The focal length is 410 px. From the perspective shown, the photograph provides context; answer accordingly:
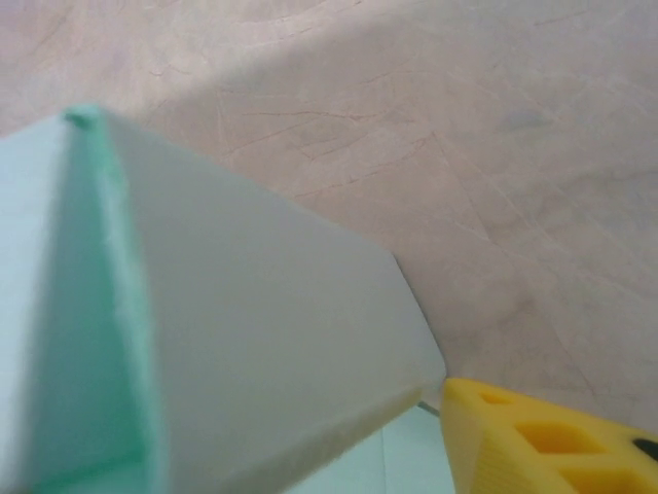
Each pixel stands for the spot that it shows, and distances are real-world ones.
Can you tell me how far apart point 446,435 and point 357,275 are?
0.133 ft

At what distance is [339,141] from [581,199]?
7.9cm

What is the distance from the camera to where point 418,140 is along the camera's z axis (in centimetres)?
13.3

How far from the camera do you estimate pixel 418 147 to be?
5.22 inches

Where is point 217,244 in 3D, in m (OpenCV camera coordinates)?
(-0.016, -0.001, 0.062)

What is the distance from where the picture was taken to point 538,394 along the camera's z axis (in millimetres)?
106

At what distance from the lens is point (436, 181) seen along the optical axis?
0.420ft

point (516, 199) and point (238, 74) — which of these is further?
point (238, 74)

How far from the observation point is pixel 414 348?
104mm

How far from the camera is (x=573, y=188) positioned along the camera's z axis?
0.110 m

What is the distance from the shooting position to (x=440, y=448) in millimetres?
114

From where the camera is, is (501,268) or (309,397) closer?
(309,397)

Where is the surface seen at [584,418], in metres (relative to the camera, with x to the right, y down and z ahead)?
(0.045, 0.030, 0.070)

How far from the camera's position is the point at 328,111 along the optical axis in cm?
15.2

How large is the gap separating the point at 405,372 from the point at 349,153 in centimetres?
8.2

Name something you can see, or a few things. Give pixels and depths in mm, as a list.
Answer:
- box (258, 341): 58 mm

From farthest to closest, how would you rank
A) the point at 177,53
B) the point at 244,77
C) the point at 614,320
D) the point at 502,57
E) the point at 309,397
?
the point at 177,53, the point at 244,77, the point at 502,57, the point at 614,320, the point at 309,397
